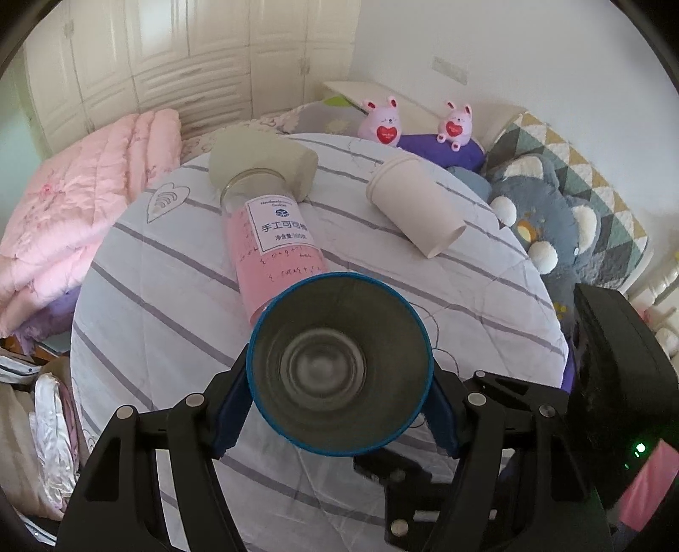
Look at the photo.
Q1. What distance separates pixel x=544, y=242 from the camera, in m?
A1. It's roughly 0.538 m from the lens.

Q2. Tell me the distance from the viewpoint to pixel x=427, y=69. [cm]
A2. The camera is 101.4 cm from pixel x=427, y=69.

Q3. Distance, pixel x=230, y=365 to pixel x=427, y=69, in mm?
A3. Just about 1586 mm.

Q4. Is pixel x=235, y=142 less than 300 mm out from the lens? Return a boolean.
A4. true

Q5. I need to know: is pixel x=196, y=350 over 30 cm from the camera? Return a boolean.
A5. false

